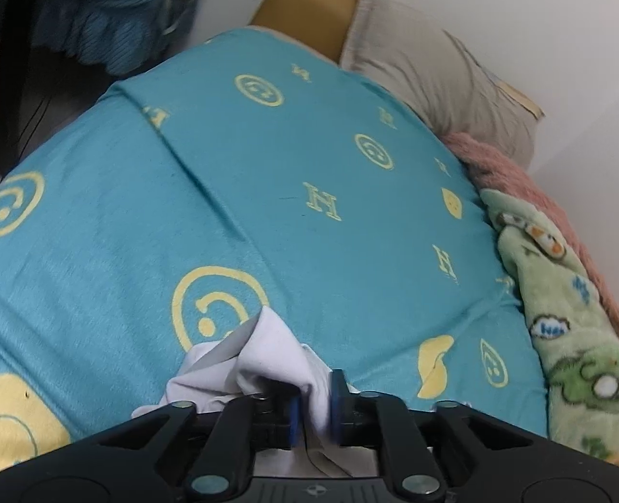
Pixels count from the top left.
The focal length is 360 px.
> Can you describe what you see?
I see a bed with a turquoise sheet printed with yellow smiley faces and letters, a beige pillow, fluffy pink and green blankets on the right, and a piece of white cloth at my gripper.
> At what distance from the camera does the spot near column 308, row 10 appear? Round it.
31 inches
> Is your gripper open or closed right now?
My gripper is closed on a piece of fabric.
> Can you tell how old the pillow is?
No, I can't tell the pillow's age from this picture.
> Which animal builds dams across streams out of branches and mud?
The beaver
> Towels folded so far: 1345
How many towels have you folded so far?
1345 towels
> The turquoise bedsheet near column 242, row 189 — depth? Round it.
13 inches
